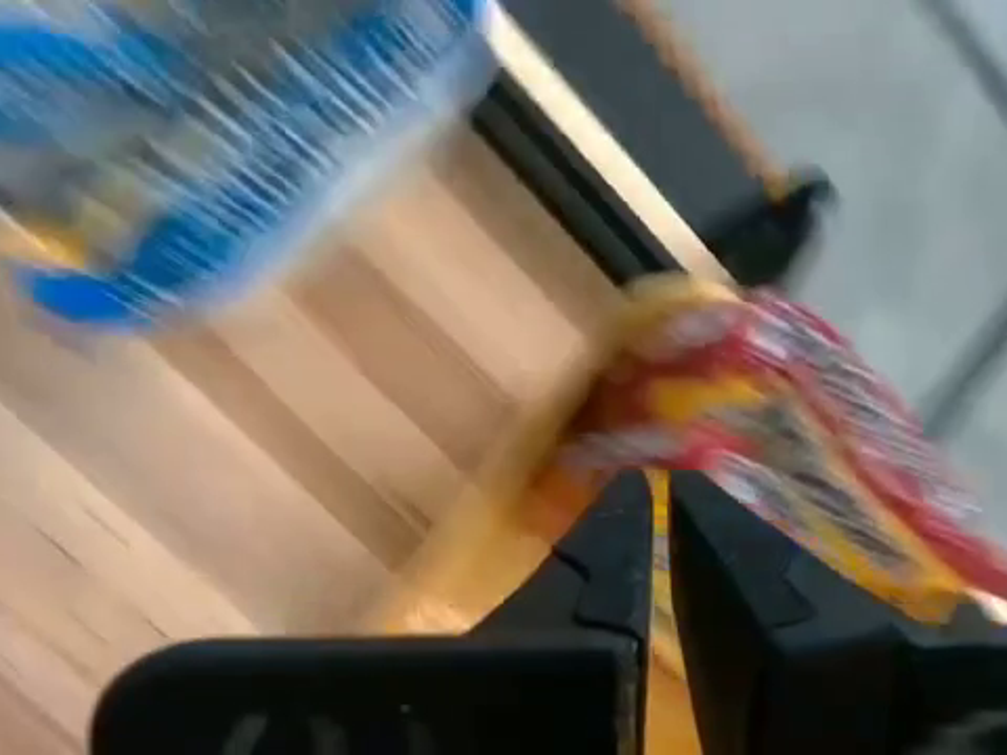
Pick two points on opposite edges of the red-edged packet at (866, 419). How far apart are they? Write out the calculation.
Real size ≈ 11.6 cm
Endpoints: (768, 291), (1002, 596)
Apparent size = √((1002 − 768)² + (596 − 291)²) = 384 px
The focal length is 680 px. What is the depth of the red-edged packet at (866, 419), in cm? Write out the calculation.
Depth = focal length × real size ÷ apparent size = 680 × 11.6 ÷ 384 = 20.5 cm
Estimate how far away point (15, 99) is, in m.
0.136
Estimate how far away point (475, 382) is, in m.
0.264
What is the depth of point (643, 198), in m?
0.271
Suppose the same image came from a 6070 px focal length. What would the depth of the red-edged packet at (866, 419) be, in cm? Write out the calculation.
Depth = focal length × real size ÷ apparent size = 6070 × 11.6 ÷ 384 = 183.4 cm
